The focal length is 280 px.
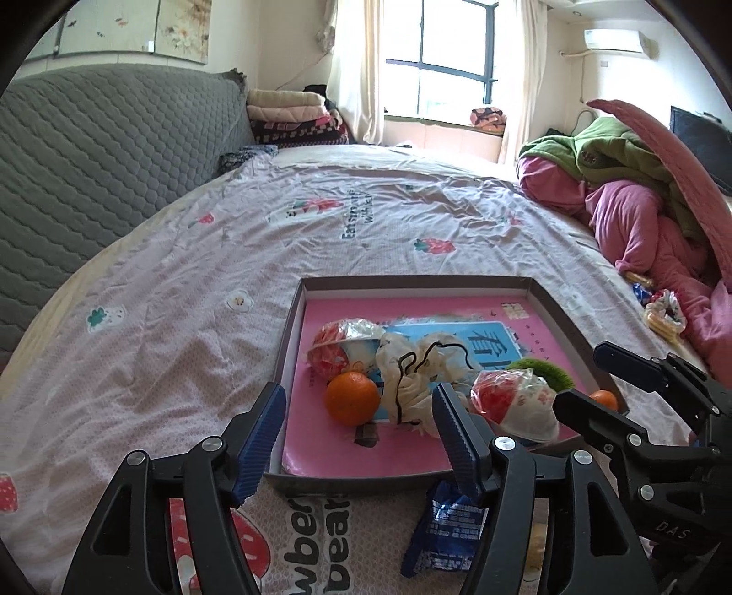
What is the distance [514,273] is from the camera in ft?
1.30

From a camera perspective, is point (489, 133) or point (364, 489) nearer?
point (364, 489)

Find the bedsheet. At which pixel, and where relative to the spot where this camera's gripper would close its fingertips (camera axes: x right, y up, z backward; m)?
[183, 284], offset (-0.247, 0.076, -0.205)

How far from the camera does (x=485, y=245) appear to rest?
0.47 m

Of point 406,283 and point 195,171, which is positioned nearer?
point 406,283

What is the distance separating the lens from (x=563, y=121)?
1989mm

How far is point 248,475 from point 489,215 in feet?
2.20

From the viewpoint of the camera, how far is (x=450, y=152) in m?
2.46

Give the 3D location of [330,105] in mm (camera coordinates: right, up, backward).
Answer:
(-237, 1556, -1689)

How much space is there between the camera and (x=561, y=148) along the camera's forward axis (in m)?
0.70

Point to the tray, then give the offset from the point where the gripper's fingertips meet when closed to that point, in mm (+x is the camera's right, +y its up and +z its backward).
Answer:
[362,478], offset (0, -60, -13)

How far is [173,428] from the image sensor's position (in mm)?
184

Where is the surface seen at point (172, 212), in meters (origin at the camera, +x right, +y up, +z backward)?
(-0.486, 0.260, -0.573)

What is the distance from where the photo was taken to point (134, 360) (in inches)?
9.18

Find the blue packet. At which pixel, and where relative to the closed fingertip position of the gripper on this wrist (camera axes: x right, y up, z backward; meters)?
(442, 527), offset (0.046, -0.087, 0.008)

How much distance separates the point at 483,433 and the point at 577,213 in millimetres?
978

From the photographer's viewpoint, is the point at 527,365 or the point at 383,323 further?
the point at 383,323

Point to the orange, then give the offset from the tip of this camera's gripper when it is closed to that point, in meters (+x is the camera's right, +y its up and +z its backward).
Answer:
(352,398), offset (-0.006, -0.024, -0.058)

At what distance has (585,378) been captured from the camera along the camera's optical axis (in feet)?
0.72

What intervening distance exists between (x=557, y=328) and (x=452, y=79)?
363.5cm

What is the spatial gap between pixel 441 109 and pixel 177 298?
3.59m
